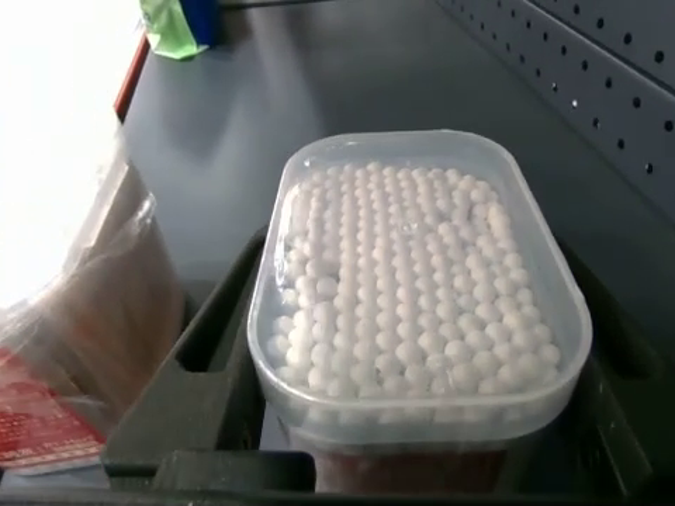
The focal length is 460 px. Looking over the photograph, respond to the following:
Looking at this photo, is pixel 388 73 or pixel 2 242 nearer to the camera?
pixel 2 242

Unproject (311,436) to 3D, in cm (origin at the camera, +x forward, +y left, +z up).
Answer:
(8.6, 0.5, -3.4)

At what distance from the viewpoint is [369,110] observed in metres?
0.339

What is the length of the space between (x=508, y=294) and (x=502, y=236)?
0.052 ft

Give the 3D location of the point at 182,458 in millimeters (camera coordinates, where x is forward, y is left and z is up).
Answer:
(69, 23, -30)

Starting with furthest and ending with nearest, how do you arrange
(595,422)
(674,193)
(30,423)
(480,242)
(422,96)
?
(422,96), (674,193), (30,423), (480,242), (595,422)

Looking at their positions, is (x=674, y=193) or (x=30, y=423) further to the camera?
(x=674, y=193)

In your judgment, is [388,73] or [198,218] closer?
[198,218]

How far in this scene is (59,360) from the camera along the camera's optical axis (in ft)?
0.402

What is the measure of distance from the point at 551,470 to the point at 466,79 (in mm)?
308

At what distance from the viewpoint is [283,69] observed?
1.289ft

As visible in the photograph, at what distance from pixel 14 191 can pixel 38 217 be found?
15mm

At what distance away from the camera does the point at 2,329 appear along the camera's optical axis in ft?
0.358

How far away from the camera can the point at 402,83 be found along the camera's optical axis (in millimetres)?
370

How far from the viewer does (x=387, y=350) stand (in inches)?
3.52

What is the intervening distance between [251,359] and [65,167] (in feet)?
0.310

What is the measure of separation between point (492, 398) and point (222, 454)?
0.046m

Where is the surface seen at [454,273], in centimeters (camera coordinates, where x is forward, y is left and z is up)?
(10.1, -2.6, -0.5)

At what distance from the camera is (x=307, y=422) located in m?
0.086

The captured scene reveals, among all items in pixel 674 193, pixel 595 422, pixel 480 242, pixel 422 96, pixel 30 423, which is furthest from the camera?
pixel 422 96

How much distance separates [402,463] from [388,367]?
0.019 m

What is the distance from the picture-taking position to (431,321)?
3.65 inches

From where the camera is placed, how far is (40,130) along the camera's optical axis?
0.157m
